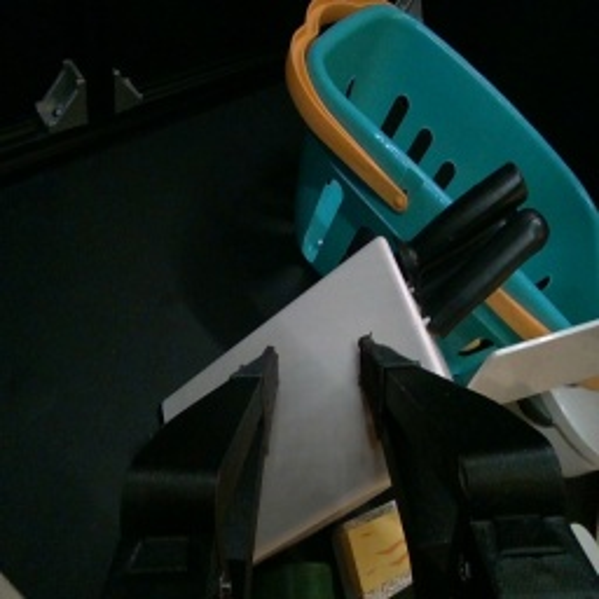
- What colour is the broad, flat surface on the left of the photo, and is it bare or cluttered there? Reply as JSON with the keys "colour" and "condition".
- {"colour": "black", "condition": "bare"}
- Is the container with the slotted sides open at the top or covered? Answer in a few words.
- Open at the top
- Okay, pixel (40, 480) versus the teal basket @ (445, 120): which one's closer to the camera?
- pixel (40, 480)
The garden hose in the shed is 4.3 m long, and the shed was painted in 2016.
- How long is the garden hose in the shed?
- The garden hose is 4.3 m long.
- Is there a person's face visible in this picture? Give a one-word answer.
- No
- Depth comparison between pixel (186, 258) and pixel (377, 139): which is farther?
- pixel (186, 258)
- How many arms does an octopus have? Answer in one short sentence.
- An octopus has eight arms.
